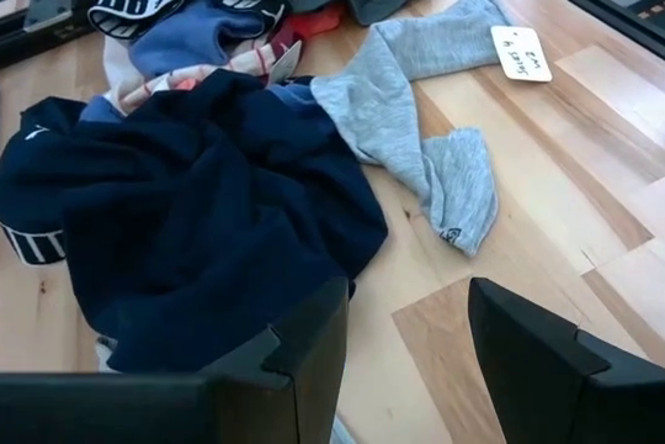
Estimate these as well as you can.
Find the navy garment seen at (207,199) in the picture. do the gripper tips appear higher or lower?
The gripper tips are lower in the picture.
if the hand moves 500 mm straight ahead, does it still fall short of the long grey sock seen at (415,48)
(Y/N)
N.
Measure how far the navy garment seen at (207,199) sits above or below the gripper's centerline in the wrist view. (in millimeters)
Moving 1 mm up aligns it.
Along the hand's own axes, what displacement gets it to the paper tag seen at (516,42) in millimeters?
Approximately 88 mm right, 81 mm up and 207 mm forward.
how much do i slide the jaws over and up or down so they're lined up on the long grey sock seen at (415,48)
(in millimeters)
18 mm right and 77 mm up in the tool frame.
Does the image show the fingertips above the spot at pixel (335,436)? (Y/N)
Y.
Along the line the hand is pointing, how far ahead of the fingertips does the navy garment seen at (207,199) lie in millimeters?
About 91 mm along the axis.
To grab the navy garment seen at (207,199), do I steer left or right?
Left, no doubt.
